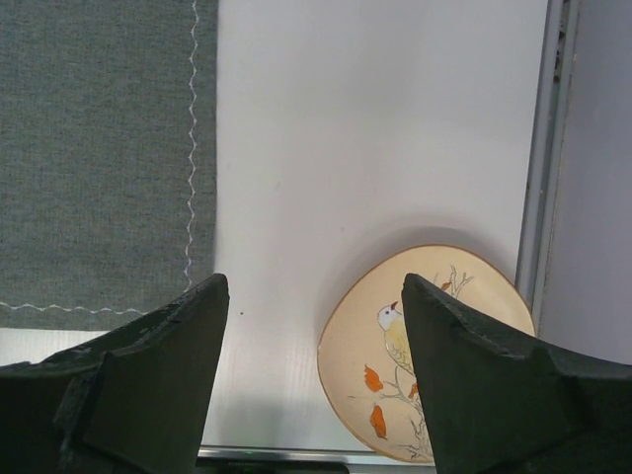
- measured fingertip distance to the cloth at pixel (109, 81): 29.9 centimeters
- the painted plate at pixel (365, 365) sideways correction: 4.6 centimeters right
- the painted plate along-axis offset from the fingertips: 5.1 centimeters
